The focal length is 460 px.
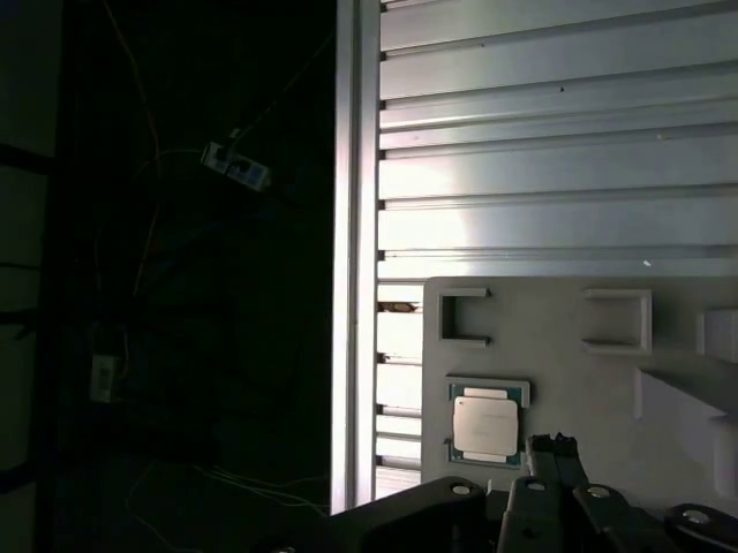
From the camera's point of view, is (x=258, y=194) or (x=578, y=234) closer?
(x=578, y=234)

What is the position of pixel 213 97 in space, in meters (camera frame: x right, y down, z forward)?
(-0.425, -0.523, 1.264)

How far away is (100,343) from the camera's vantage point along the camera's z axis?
4.521ft

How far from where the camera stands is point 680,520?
0.098 meters

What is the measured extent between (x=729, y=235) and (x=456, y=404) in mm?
205

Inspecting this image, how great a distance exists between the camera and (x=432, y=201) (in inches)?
13.36

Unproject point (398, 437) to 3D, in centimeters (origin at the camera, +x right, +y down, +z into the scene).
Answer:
(2.4, 11.5, 34.5)

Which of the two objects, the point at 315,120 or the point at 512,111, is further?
the point at 315,120

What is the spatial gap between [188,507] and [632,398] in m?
1.314

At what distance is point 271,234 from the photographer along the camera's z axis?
47.24 inches

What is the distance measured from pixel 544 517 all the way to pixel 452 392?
225mm

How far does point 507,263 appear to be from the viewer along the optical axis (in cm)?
32.3

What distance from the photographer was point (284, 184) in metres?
1.193

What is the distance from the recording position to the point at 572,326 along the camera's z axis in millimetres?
302

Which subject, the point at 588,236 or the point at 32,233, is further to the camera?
the point at 32,233

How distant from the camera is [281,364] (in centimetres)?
118.4

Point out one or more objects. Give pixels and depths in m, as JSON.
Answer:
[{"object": "cpu", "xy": [484, 424], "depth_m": 0.308}]

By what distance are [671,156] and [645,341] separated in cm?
12.9
